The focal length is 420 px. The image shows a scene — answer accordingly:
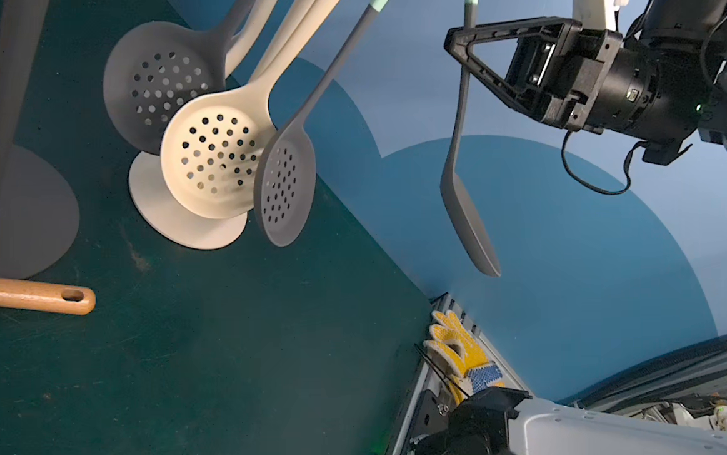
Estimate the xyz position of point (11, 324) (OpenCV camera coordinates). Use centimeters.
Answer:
(-26.5, 6.8, 31.0)

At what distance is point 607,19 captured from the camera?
12.31 inches

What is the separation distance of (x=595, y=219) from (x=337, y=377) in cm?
43.2

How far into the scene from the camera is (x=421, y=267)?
765 millimetres

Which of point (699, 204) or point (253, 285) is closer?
point (253, 285)

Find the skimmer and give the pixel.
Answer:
(469,219)

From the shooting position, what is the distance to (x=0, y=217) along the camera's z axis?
1.101 ft

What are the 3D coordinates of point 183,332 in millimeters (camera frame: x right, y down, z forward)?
(-173, 94, 399)

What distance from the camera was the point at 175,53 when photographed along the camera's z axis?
13.68 inches

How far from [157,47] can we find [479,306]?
0.626 metres

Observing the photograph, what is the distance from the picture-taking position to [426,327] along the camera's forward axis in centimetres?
67.1

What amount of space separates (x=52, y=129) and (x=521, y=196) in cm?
60.3

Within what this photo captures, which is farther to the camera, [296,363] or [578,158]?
[578,158]

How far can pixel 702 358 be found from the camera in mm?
648

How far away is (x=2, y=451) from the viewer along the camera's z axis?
0.898 feet

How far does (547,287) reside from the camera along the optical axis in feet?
2.294

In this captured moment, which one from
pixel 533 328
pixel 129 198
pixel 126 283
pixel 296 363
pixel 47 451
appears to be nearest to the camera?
pixel 47 451

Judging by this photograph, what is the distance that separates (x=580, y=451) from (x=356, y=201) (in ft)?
1.581
